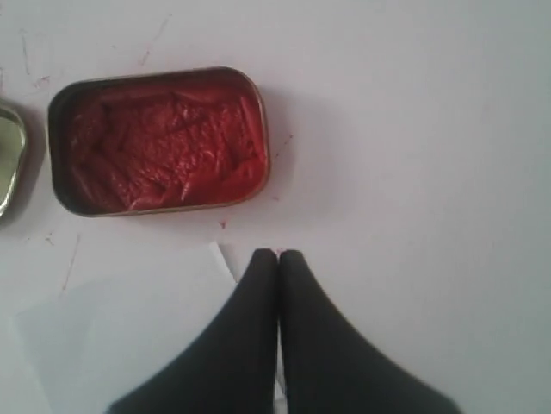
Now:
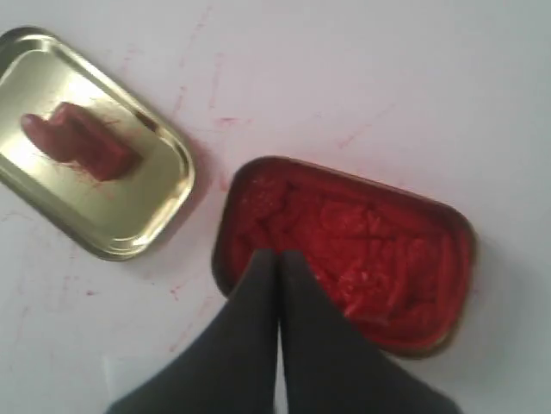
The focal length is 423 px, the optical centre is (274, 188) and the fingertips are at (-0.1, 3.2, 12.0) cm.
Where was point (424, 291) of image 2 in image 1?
[244, 151]
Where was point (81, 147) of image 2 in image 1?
out of view
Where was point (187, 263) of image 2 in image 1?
[52, 209]
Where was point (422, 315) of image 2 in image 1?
[247, 169]
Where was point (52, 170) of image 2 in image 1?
out of view
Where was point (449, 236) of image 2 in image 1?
[244, 95]
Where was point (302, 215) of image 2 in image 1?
[128, 129]
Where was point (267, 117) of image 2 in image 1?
[76, 64]
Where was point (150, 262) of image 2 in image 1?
[20, 222]
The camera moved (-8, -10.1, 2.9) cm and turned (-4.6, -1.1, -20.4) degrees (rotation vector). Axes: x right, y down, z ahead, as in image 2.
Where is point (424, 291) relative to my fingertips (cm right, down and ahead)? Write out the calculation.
Same point in image 1: (244, 151)
Lens distortion: small
Corrected for the turn = (244, 151) rotated by (4.6, 1.1, 20.4) degrees = (273, 110)
Shift in y = 110 - 291 = -181 px
Pixels from centre = 110 - 188 = -78 px
Depth = (focal length * move down - pixels from centre * move ahead) / shift = (423 * (-10.1) - (-78) * 2.9) / (-181) = (-4272.3 - (-226.2)) / (-181) = -4046.1 / (-181) = 22.4 cm
Right of the camera = (x - centre x) * depth / focal length = (424 - 274) * 22.4 / 423 = 7.9 cm
Down from the camera = (y - centre y) * depth / focal length = (291 - 188) * 22.4 / 423 = 5.5 cm
Offset = (right, down, depth) - fingertips = (7.9, 5.5, 22.4) - (-0.1, 3.2, 12.0) = (8.0, 2.3, 10.4) cm
Between the fingers? no
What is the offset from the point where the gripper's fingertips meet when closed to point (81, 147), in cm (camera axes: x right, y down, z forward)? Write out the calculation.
Same point in image 1: out of view, so can't triangulate
Estimated depth ≈ 23.6 cm
Right of the camera ≈ -10.6 cm
Down from the camera ≈ -2.3 cm
Offset = (right, down, depth) - fingertips = (-10.6, -2.3, 23.6) - (-0.1, 3.2, 12.0) = (-10.5, -5.5, 11.6) cm
Between the fingers? no
